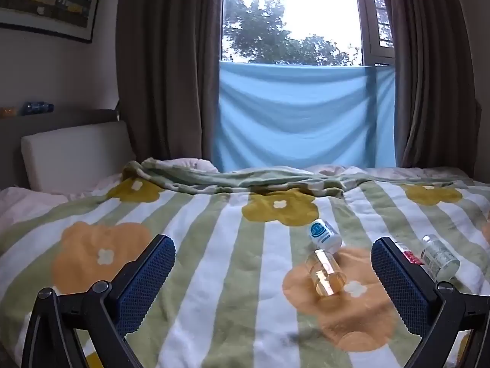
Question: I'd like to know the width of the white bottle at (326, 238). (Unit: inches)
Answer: 2.2 in

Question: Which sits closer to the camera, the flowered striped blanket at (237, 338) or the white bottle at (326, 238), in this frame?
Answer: The flowered striped blanket

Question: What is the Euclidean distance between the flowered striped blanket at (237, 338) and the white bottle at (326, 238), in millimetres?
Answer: 291 mm

